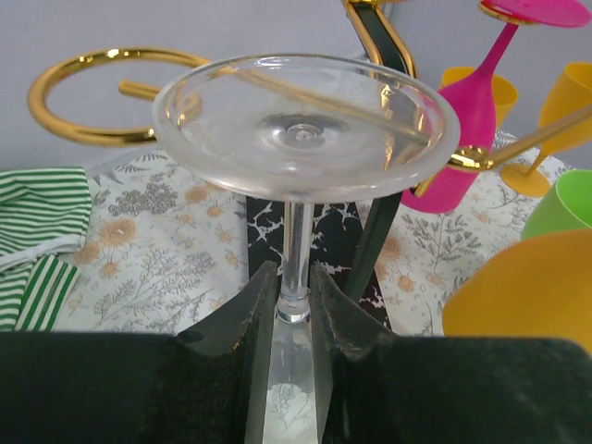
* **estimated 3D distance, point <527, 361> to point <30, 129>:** 53 centimeters.
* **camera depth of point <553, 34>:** 58 centimeters.
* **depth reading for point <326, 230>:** 43 centimeters.
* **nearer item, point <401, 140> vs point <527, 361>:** Point <527, 361>.
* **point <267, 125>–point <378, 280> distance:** 33 centimeters.
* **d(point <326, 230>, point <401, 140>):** 32 centimeters.
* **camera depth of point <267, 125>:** 12 centimeters.
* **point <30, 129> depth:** 42 centimeters.
